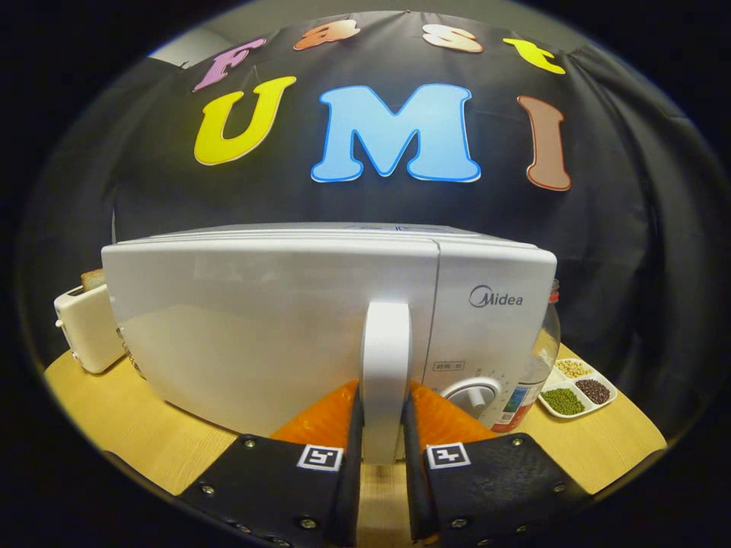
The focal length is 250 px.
the white microwave at column 317, row 327–the round knob at column 473, row 396 distance (centimetres) ... 10
the jar at column 537, row 358–the surface at column 200, row 157 distance (centimetres) ... 83
the surface at column 362, row 195–the surface at column 435, row 460 distance (centimetres) ... 50
the surface at column 437, row 444–the surface at column 279, row 221 distance (centimetres) ... 55
the surface at column 389, row 180–the surface at column 180, row 227 distance (centimetres) ... 58
